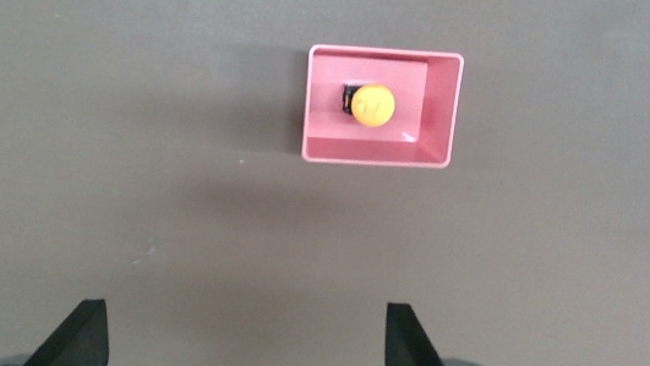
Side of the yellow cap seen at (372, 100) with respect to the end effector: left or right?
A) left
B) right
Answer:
B
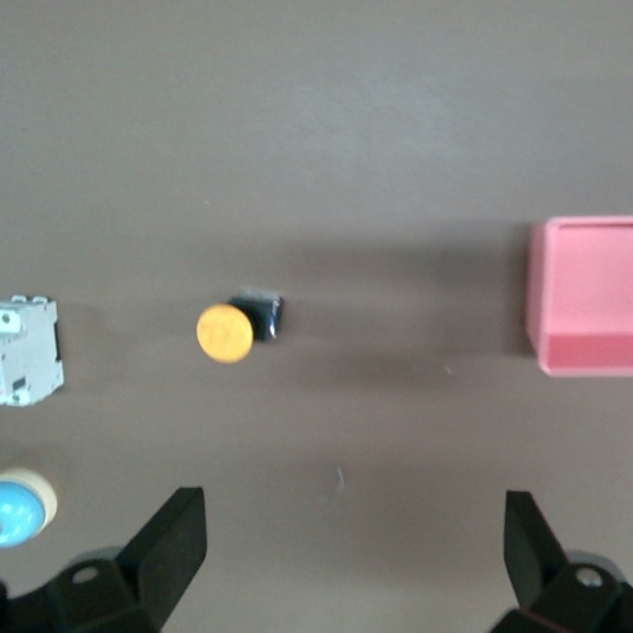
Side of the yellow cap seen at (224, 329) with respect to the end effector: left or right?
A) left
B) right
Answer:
A
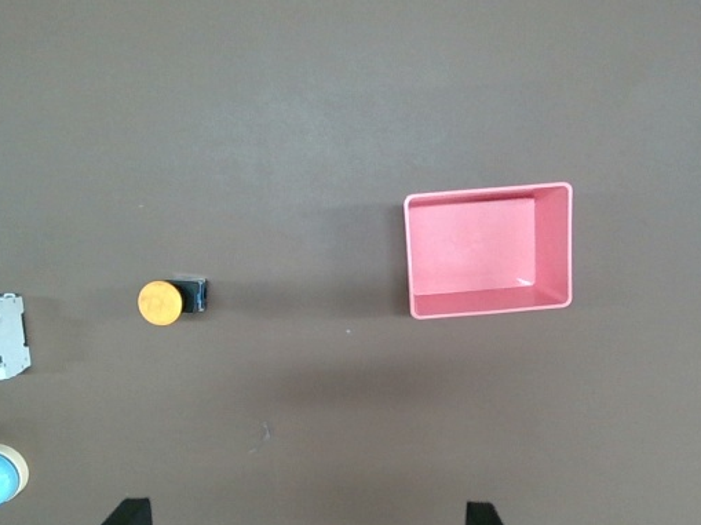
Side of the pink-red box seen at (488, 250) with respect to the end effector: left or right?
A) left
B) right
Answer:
B
